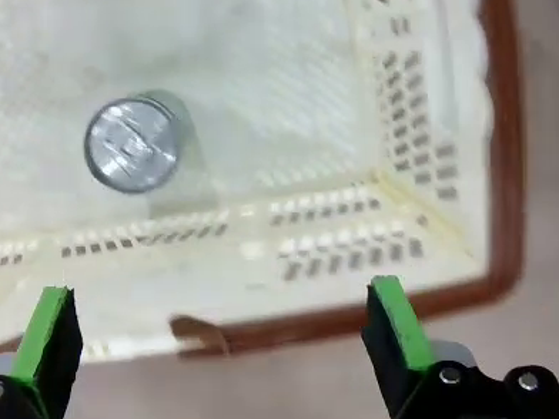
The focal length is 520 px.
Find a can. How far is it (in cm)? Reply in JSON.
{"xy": [134, 140], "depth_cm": 26.4}
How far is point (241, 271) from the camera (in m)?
0.274
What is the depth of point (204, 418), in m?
0.445
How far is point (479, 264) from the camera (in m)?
0.210
